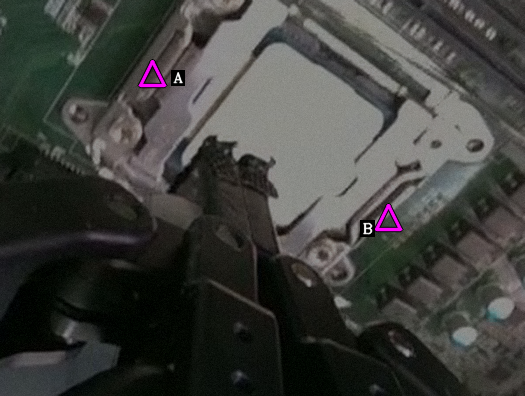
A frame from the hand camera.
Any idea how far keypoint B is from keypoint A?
approx. 8.3 cm
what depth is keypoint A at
approx. 17.7 cm
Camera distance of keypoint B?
approx. 21.2 cm
